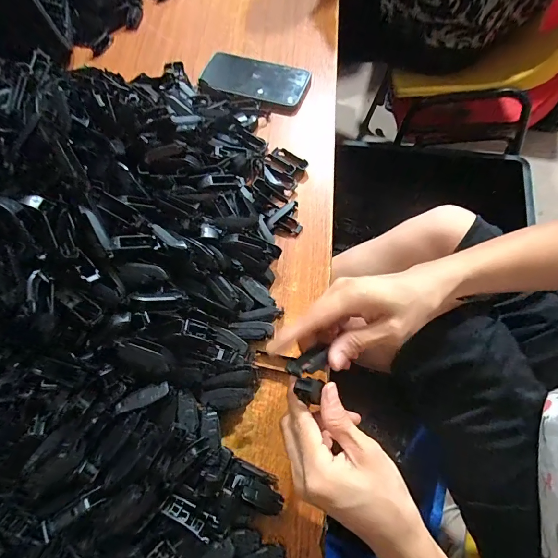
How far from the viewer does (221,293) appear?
37.5 cm

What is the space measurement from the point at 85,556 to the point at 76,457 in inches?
2.65

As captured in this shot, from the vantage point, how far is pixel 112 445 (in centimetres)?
28.9

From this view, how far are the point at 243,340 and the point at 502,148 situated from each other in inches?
32.57

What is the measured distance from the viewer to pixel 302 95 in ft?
1.689

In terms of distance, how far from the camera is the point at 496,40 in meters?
0.700

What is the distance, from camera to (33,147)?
0.315 metres

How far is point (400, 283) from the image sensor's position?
265mm

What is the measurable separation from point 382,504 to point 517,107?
2.830 ft

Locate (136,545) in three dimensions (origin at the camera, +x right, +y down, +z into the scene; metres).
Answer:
(-0.108, 0.203, 0.263)

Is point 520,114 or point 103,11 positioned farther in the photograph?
point 520,114

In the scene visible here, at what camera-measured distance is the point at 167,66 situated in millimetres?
561

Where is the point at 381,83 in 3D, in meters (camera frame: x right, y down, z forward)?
(0.356, -0.681, 1.205)

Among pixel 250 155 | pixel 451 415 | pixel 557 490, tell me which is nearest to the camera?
pixel 557 490

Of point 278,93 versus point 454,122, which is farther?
point 454,122

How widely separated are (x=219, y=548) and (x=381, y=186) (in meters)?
0.827

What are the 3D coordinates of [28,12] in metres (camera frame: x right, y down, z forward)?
(-0.361, -0.385, 0.499)

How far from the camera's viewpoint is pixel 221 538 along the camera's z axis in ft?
0.933

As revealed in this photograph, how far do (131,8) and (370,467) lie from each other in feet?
2.528

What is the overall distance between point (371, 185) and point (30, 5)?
73.3cm

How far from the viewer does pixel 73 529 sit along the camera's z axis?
10.05 inches

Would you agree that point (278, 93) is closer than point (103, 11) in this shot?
Yes

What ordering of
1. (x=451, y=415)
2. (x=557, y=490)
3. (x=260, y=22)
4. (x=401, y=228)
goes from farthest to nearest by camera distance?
(x=260, y=22)
(x=401, y=228)
(x=451, y=415)
(x=557, y=490)
